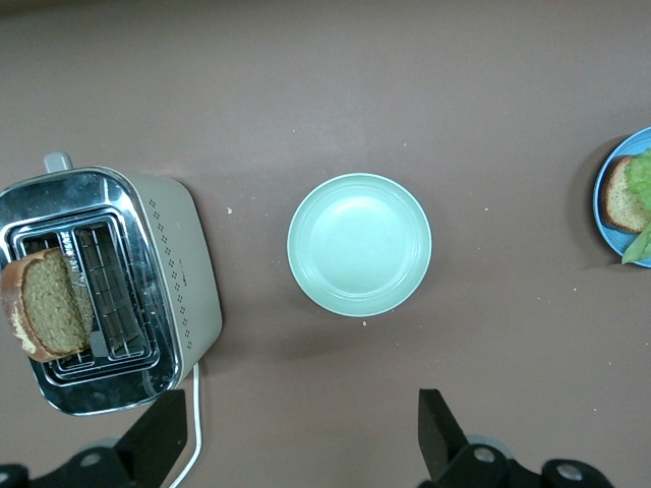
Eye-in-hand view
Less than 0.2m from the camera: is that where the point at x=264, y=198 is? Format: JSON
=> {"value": false}
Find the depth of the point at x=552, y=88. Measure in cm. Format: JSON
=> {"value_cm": 54.1}
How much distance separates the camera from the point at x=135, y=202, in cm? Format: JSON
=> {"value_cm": 38.1}
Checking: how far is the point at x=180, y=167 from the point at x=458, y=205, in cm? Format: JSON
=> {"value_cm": 39.6}
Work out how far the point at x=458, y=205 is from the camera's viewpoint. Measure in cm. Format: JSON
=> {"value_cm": 55.9}
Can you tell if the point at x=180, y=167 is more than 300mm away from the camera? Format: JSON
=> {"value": true}
